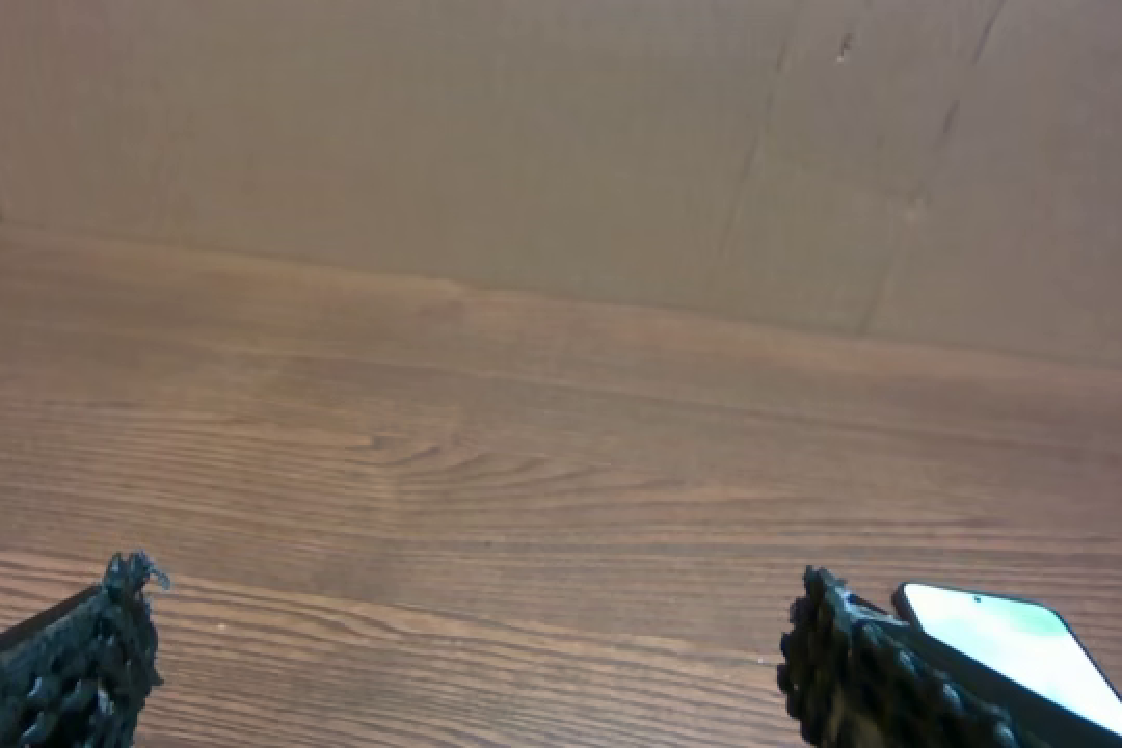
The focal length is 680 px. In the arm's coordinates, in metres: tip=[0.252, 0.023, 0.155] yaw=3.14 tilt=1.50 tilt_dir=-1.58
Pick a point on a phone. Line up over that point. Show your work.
Phone: pixel (1002, 630)
Going straight down, the gripper lands: below the image
Gap right in the image: about 0.268 m
Gap up in the image: about 0.146 m
Image right, in the arm's axes = (cos(yaw), sin(yaw)) = (cos(3.14), sin(3.14)) = (-1.000, 0.002)
Image up, in the arm's axes = (-sin(yaw), cos(yaw)) = (-0.002, -1.000)
Move = gap right * image right + gap up * image up = 0.268 * (-1.000, 0.002) + 0.146 * (-0.002, -1.000) = (-0.268, -0.145) m
Target = tip + move = (0.252, 0.023) + (-0.268, -0.145) = (-0.016, -0.122) m
Length of the move = sqrt((-0.268)^2 + (-0.145)^2) = 0.305 m
Lined up already (within 0.02 m)? 0.305 >= 0.02, so no
